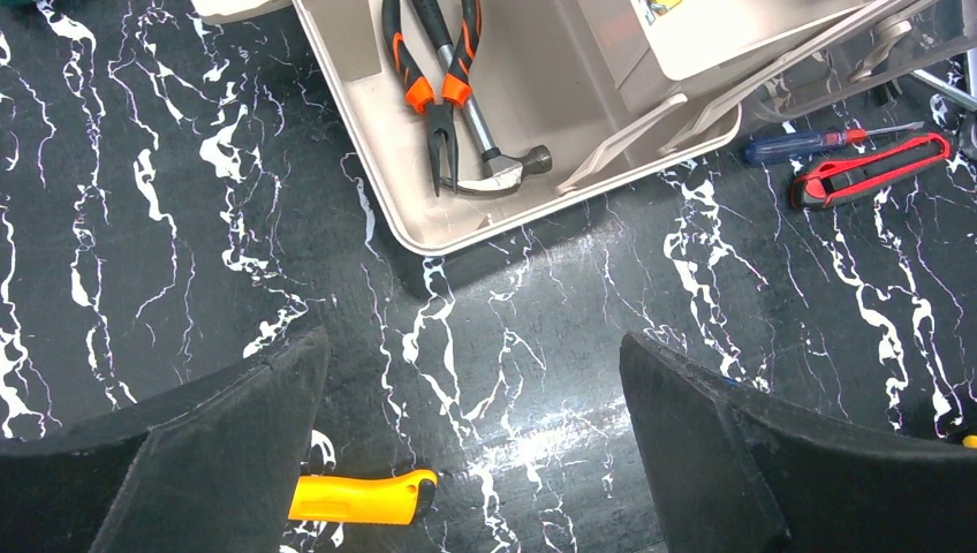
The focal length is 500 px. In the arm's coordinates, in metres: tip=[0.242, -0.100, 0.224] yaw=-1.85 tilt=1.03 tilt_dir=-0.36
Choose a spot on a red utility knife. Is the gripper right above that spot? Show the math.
Red utility knife: at (839, 181)
Going straight down, the gripper lands at: (436, 349)
Error right in the image ≈ 0.317 m
Error up in the image ≈ 0.134 m
Image right, in the arm's axes = (cos(yaw), sin(yaw)) = (cos(-1.85), sin(-1.85)) = (-0.276, -0.961)
Image up, in the arm's axes = (-sin(yaw), cos(yaw)) = (0.961, -0.276)
Move = error right · image right + error up · image up = 0.317 · (-0.276, -0.961) + 0.134 · (0.961, -0.276) = (0.041, -0.342) m
New position = tip + move = (0.242, -0.100) + (0.041, -0.342) = (0.283, -0.442) m
Length of the move = √(0.041² + (-0.342)²) = 0.344 m
Lined up (within 0.02 m)? 0.344 ≥ 0.02, so no
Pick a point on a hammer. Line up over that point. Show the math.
Hammer: at (504, 167)
Going straight down, the gripper lands at: (436, 349)
Error right in the image ≈ 0.044 m
Error up in the image ≈ 0.128 m
Image right, in the arm's axes = (cos(yaw), sin(yaw)) = (cos(-1.85), sin(-1.85)) = (-0.276, -0.961)
Image up, in the arm's axes = (-sin(yaw), cos(yaw)) = (0.961, -0.276)
Move = error right · image right + error up · image up = 0.044 · (-0.276, -0.961) + 0.128 · (0.961, -0.276) = (0.111, -0.078) m
New position = tip + move = (0.242, -0.100) + (0.111, -0.078) = (0.353, -0.178) m
Length of the move = √(0.111² + (-0.078)²) = 0.136 m
Lined up before moving (within 0.02 m)? 0.136 ≥ 0.02, so no
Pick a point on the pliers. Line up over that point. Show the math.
Pliers: at (436, 110)
Going straight down, the gripper lands at: (436, 349)
Error right in the image ≈ -0.005 m
Error up in the image ≈ 0.166 m
Image right, in the arm's axes = (cos(yaw), sin(yaw)) = (cos(-1.85), sin(-1.85)) = (-0.276, -0.961)
Image up, in the arm's axes = (-sin(yaw), cos(yaw)) = (0.961, -0.276)
Move = error right · image right + error up · image up = -0.005 · (-0.276, -0.961) + 0.166 · (0.961, -0.276) = (0.161, -0.041) m
New position = tip + move = (0.242, -0.100) + (0.161, -0.041) = (0.403, -0.141) m
Length of the move = √(0.161² + (-0.041)²) = 0.166 m
Lined up before moving (within 0.02 m)? 0.166 ≥ 0.02, so no
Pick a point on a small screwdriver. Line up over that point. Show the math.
Small screwdriver: at (767, 150)
Going straight down, the gripper lands at: (436, 349)
Error right in the image ≈ 0.260 m
Error up in the image ≈ 0.158 m
Image right, in the arm's axes = (cos(yaw), sin(yaw)) = (cos(-1.85), sin(-1.85)) = (-0.276, -0.961)
Image up, in the arm's axes = (-sin(yaw), cos(yaw)) = (0.961, -0.276)
Move = error right · image right + error up · image up = 0.260 · (-0.276, -0.961) + 0.158 · (0.961, -0.276) = (0.080, -0.293) m
New position = tip + move = (0.242, -0.100) + (0.080, -0.293) = (0.322, -0.393) m
Length of the move = √(0.080² + (-0.293)²) = 0.304 m
Lined up before moving (within 0.02 m)? 0.304 ≥ 0.02, so no
